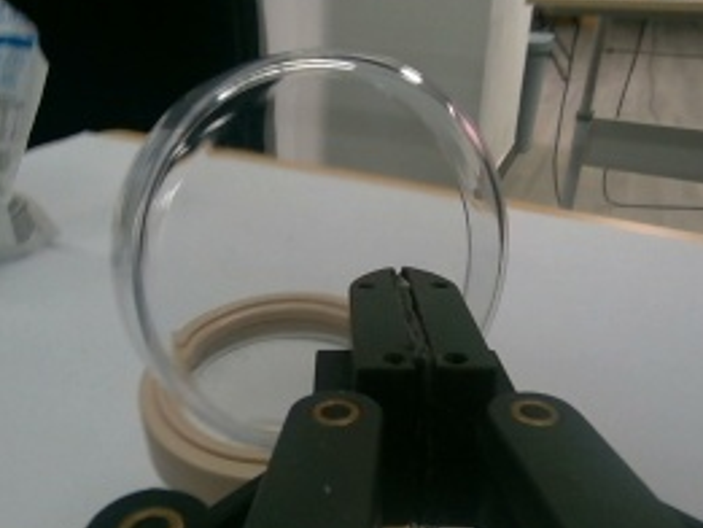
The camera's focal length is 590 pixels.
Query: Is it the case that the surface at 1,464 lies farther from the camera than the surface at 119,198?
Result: no
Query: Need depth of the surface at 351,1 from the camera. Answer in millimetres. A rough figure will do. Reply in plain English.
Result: It's roughly 1627 millimeters from the lens.
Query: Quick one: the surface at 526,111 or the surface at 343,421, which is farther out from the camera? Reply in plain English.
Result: My answer is the surface at 526,111.
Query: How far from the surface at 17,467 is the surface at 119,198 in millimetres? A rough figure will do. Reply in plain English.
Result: I'd say 298 millimeters.
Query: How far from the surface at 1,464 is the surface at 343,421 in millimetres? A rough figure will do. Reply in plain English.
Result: About 247 millimeters.
